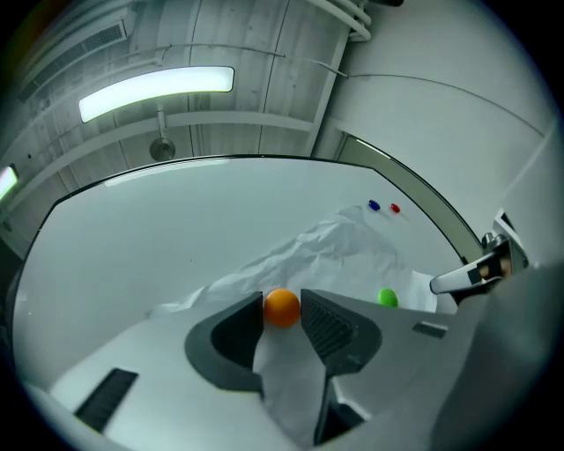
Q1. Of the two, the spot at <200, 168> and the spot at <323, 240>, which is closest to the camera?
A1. The spot at <323, 240>

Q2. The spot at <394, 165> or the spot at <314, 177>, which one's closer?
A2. The spot at <314, 177>

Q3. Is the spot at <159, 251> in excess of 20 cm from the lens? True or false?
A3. False

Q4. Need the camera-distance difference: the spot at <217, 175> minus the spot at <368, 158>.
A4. -101.3 cm

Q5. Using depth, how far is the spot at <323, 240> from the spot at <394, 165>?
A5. 146.8 cm

